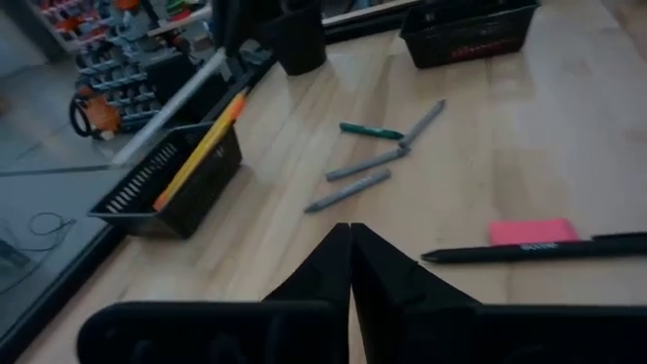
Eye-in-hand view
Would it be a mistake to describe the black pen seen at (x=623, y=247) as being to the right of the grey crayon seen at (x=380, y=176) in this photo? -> no
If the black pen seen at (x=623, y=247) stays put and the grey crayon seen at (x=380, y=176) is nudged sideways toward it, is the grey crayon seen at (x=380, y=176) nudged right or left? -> right
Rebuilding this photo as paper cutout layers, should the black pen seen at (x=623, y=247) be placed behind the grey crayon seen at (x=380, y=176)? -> no
